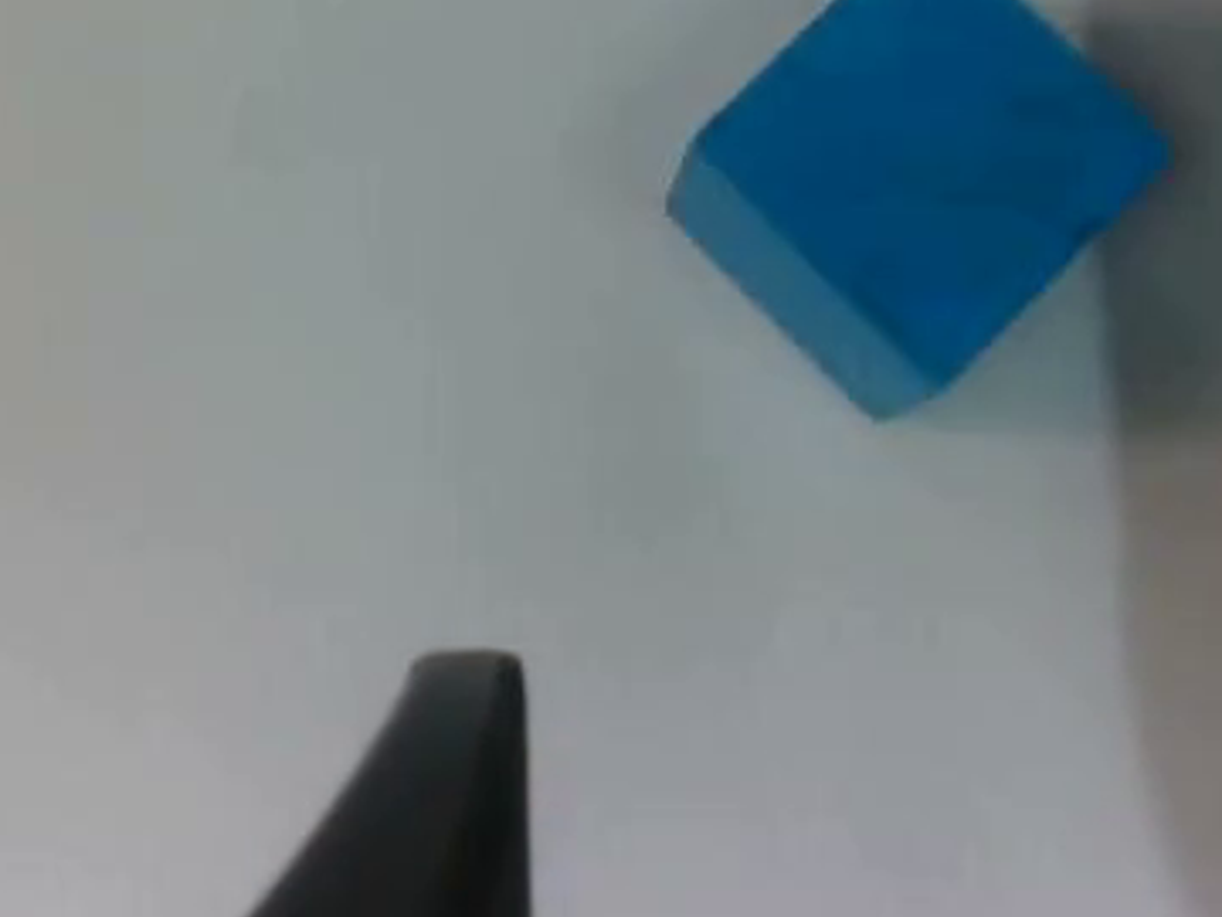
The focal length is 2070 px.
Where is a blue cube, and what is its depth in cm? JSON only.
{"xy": [918, 168], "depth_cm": 28.7}
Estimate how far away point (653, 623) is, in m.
0.32
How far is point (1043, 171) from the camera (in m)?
0.29
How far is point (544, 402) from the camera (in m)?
0.33
